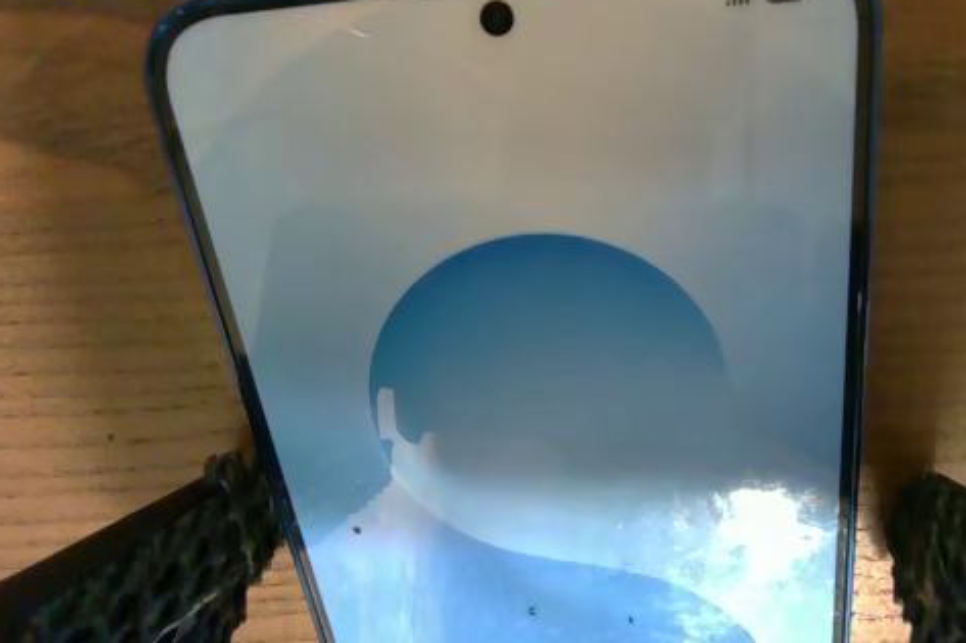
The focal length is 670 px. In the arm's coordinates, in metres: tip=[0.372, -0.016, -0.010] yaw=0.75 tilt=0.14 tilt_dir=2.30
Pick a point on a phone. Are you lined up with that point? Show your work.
Phone: pixel (519, 156)
Where the gripper would land: (575, 511)
Gap right in the image ~ -0.005 m
Gap up in the image ~ 0.051 m
Image right, in the arm's axes = (cos(yaw), sin(yaw)) = (cos(0.75), sin(0.75)) = (0.732, 0.682)
Image up, in the arm's axes = (-sin(yaw), cos(yaw)) = (-0.682, 0.732)
Move = gap right * image right + gap up * image up = -0.005 * (0.732, 0.682) + 0.051 * (-0.682, 0.732) = (-0.038, 0.034) m
New position = tip + move = (0.372, -0.016) + (-0.038, 0.034) = (0.334, 0.018) m
Distance to move = sqrt((-0.038)**2 + 0.034**2) = 0.051 m
Lined up (within 0.02 m)? 0.051 >= 0.02, so no
